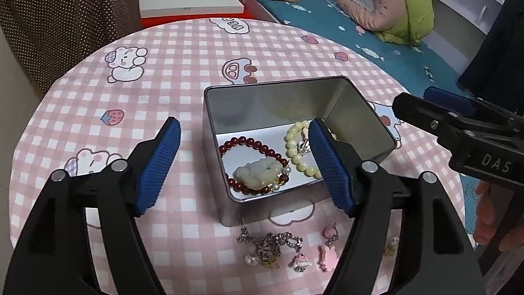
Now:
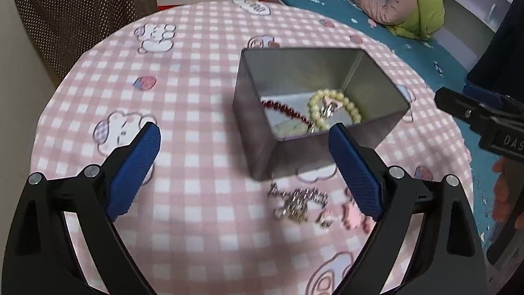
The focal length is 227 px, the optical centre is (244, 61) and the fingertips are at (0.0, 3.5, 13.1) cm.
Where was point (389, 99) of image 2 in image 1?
[374, 133]
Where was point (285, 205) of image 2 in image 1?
[256, 250]
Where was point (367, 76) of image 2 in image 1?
[351, 103]
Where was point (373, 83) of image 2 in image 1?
[358, 110]
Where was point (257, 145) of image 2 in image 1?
[222, 189]
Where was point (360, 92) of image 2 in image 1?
[344, 119]
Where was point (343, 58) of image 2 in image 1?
[324, 86]
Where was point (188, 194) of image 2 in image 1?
[155, 239]
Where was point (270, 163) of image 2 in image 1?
[238, 207]
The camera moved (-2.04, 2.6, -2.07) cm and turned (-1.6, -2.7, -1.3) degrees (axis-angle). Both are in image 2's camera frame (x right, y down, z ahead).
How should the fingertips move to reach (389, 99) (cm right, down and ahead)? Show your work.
Match in image 1: (374, 133)
Lens distortion: too large to triangulate
Estimated depth ≈ 19.0 cm
Right of the camera ≈ 14.4 cm
Down from the camera ≈ 3.7 cm
Offset = (right, down, depth) - fingertips = (14.4, 3.7, 19.0) - (0.0, 3.5, 13.1) = (14.4, 0.2, 5.9) cm
If I closed now, would that point be between the fingertips? no
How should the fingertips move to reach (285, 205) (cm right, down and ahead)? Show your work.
Match in image 1: (256, 250)
Lens distortion: too large to triangulate
Estimated depth ≈ 15.2 cm
Right of the camera ≈ 3.2 cm
Down from the camera ≈ 11.4 cm
Offset = (right, down, depth) - fingertips = (3.2, 11.4, 15.2) - (0.0, 3.5, 13.1) = (3.2, 7.9, 2.1) cm
If I closed now, would that point be between the fingertips? no
